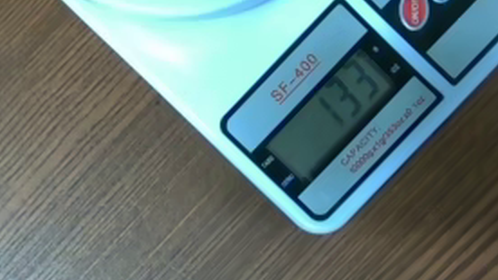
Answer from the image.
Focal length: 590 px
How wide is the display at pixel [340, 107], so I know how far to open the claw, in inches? To grasp the display at pixel [340, 107], the gripper must open about 0.9 inches.
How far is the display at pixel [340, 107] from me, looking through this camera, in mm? The display at pixel [340, 107] sits 223 millimeters from the camera.
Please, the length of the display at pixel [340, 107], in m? The length of the display at pixel [340, 107] is about 0.051 meters.
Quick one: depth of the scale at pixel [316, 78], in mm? The scale at pixel [316, 78] is at a depth of 223 millimeters.
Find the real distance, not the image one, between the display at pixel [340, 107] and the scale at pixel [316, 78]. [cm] The 3D distance between the display at pixel [340, 107] and the scale at pixel [316, 78] comes to 1.4 centimeters.
